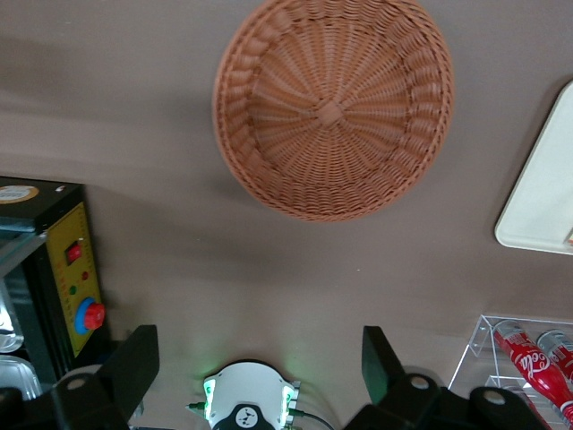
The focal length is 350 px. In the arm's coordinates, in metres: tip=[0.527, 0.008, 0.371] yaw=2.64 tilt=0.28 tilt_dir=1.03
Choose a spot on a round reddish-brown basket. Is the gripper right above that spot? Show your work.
Round reddish-brown basket: pixel (333, 98)
Spot straight below the gripper: (280, 146)
Error right in the picture ≈ 0.071 m
Error up in the picture ≈ 0.064 m
Picture right, in the arm's axes = (cos(yaw), sin(yaw)) = (cos(2.64), sin(2.64)) = (-0.877, 0.481)
Picture up, in the arm's axes = (-sin(yaw), cos(yaw)) = (-0.481, -0.877)
Move = error right · picture right + error up · picture up = 0.071 · (-0.877, 0.481) + 0.064 · (-0.481, -0.877) = (-0.093, -0.022) m
New position = tip + move = (0.527, 0.008) + (-0.093, -0.022) = (0.434, -0.014) m
Length of the move = √((-0.093)² + (-0.022)²) = 0.096 m
Lined up (within 0.02 m)? 0.096 ≥ 0.02, so no
